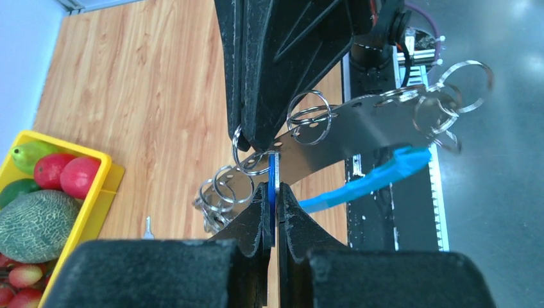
Seen from the camera, pixel <518, 282> lies at a depth of 33.9 cm.
Relative to the camera, pixel <413, 214> sits at a depth of 38.9 cm.
Seen from the camera, of pixel <375, 210> and pixel <288, 204> the further one is pixel <375, 210>.
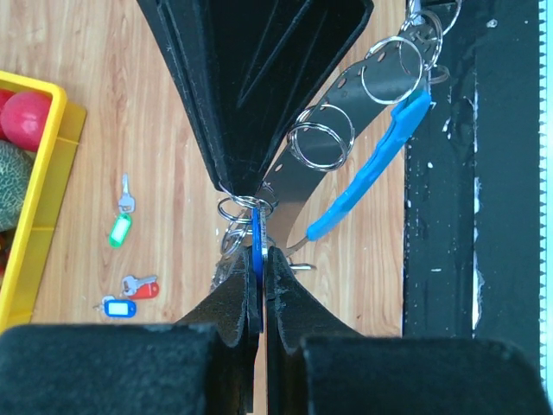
Seen from the camera, pixel <549, 221> lies at a depth of 35.0 cm.
Relative to the camera, pixel <435, 290> sits at a depth of 37.6 cm.
Seen from the camera, of pixel <133, 47> and pixel <340, 303> the further one is pixel <133, 47>.
